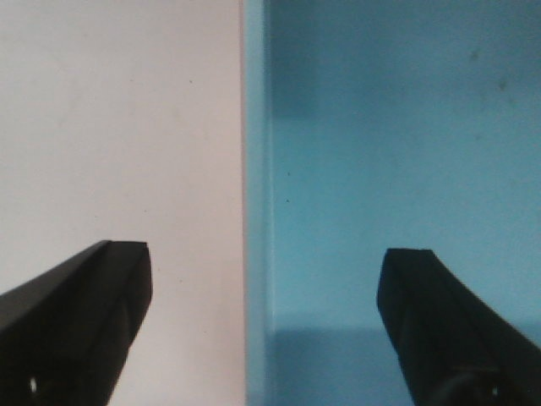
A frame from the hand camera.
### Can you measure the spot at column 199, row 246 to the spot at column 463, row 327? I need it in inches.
about 5.9 in

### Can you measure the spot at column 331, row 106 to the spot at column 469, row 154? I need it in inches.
about 2.7 in

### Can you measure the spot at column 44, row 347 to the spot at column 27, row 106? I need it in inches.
about 6.8 in

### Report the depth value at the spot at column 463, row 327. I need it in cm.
about 8.0 cm

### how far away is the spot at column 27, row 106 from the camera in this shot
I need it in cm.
about 20.9 cm

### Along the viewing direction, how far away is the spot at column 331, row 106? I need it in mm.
about 194 mm

